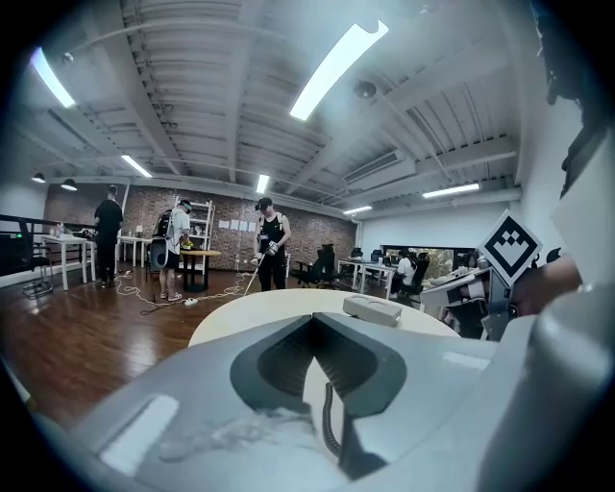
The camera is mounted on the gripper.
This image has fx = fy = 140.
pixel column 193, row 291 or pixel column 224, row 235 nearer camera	pixel column 193, row 291
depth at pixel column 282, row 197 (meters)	4.77
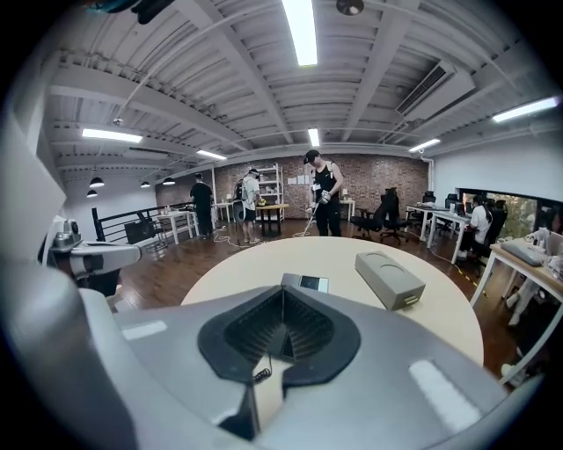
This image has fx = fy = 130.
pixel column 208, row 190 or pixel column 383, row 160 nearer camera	pixel column 208, row 190
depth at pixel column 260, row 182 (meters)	4.29
